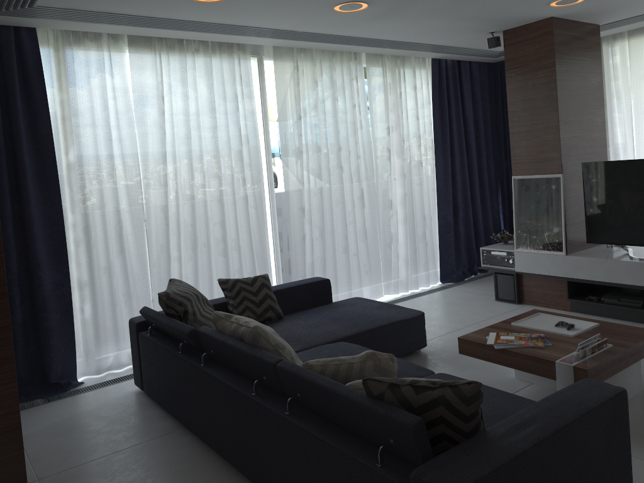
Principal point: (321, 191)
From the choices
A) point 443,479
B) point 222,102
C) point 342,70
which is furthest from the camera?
point 342,70

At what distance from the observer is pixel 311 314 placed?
4.19 m

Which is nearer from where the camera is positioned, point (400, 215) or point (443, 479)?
point (443, 479)

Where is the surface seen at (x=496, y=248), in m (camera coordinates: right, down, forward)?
(1.70, 0.55, 5.42)

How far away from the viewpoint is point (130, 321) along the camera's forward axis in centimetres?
379

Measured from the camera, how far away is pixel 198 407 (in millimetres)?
2937

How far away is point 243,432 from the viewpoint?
2.53 m

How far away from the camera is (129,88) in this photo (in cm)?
434

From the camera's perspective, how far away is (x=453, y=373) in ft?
12.1

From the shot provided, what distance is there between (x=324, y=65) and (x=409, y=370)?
3.33 m

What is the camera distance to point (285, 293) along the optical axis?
4387mm

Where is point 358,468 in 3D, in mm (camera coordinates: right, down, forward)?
(121, 923, 1851)

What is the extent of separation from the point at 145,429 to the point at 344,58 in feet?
12.5

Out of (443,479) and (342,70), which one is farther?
(342,70)

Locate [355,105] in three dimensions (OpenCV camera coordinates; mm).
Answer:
(330, -866, 5556)

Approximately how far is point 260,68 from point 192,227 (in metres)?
1.60

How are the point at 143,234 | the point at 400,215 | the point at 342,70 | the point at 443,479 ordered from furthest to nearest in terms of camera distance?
the point at 400,215, the point at 342,70, the point at 143,234, the point at 443,479

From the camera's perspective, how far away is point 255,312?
13.1 ft

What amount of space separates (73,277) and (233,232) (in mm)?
1340

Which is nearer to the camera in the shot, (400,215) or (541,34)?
(541,34)

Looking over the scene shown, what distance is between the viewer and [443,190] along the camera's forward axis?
20.9 ft

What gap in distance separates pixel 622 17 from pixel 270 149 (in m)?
3.40

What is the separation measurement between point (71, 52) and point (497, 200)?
505 centimetres
